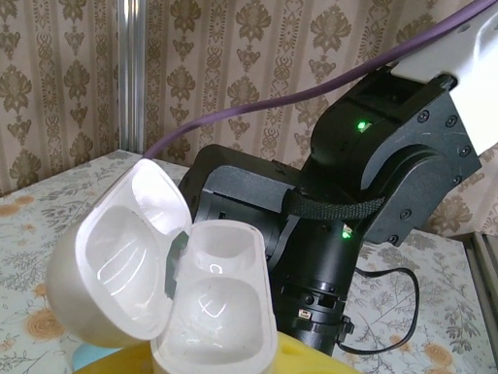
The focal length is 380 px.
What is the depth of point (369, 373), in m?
0.368
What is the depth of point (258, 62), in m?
0.714
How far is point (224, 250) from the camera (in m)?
0.097
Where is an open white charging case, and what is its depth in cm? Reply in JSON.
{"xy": [215, 321], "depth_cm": 6.8}
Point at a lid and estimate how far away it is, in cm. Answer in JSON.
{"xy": [117, 272], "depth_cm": 6.5}
